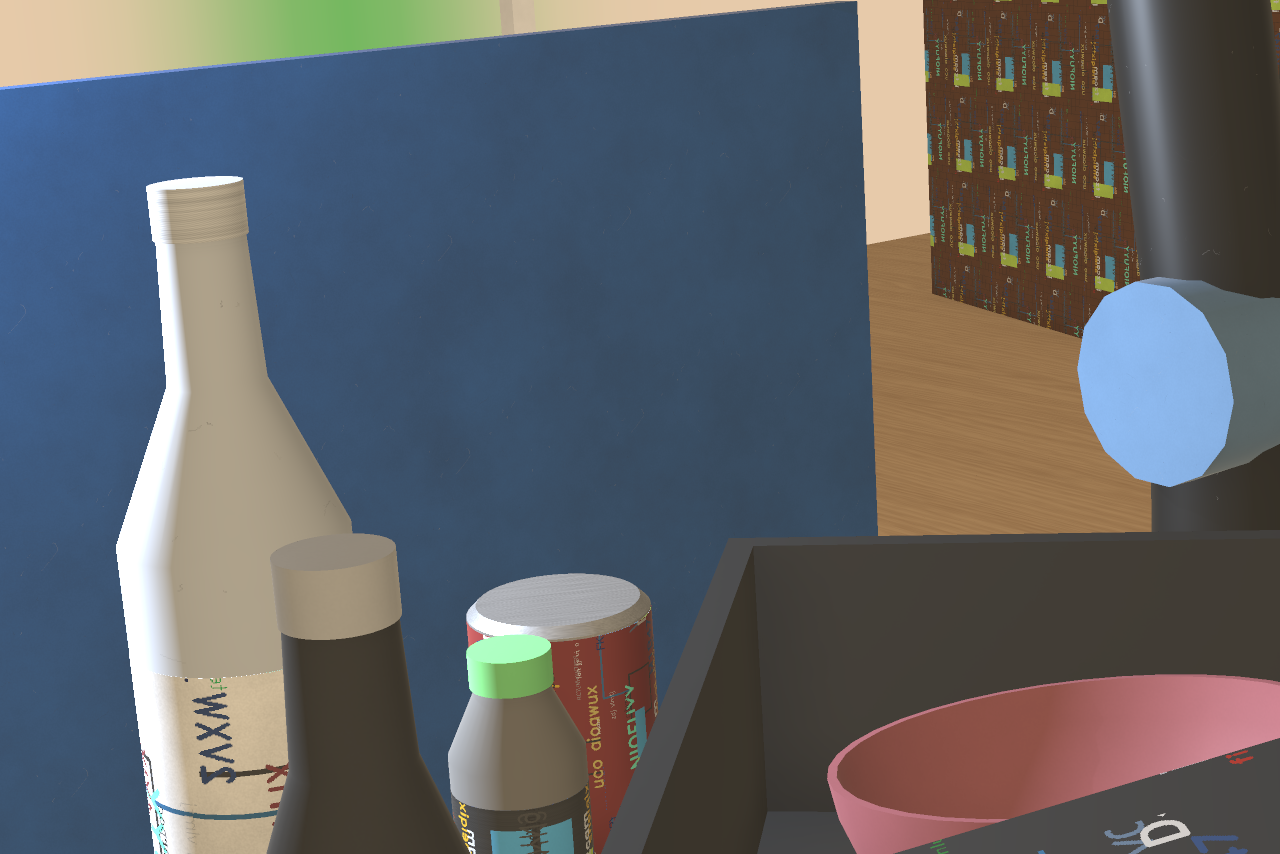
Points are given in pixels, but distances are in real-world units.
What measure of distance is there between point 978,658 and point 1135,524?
285.3 centimetres

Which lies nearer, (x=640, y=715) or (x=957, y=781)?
(x=957, y=781)

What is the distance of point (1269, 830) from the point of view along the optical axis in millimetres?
523

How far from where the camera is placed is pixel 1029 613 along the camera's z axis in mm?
860

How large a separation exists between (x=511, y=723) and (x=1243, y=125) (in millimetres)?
387

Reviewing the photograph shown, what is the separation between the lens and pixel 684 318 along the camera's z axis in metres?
1.28

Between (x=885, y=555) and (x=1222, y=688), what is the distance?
18.2cm

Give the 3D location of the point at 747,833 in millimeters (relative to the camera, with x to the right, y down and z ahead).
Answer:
(42, 158, 831)

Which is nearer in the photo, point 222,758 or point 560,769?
point 222,758

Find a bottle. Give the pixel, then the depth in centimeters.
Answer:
(518, 756), 74.0 centimeters

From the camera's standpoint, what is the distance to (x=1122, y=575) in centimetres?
85.0

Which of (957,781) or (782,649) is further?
(782,649)

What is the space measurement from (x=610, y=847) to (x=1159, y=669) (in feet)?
1.10

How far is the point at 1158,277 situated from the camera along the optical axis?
0.89m

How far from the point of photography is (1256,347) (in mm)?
856

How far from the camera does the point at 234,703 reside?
0.67m

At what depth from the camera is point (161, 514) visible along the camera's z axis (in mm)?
668

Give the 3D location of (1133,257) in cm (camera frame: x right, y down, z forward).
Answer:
(112.5, -38.6, 486.2)
